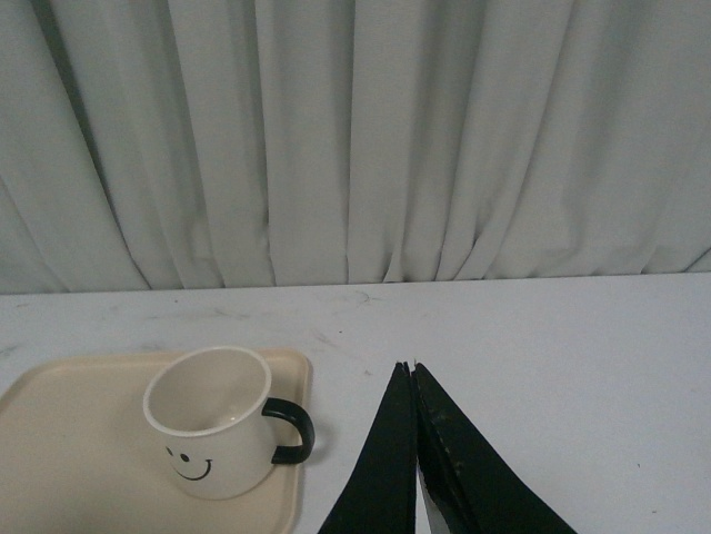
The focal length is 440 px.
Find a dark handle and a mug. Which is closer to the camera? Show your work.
Dark handle: at (280, 408), depth ≈ 32.8 cm
Mug: at (208, 403), depth ≈ 39.5 cm
Depths: 32.8 < 39.5
Closer to the camera: dark handle
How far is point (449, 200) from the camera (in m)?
0.536
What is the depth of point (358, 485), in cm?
6.5
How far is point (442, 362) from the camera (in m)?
0.487
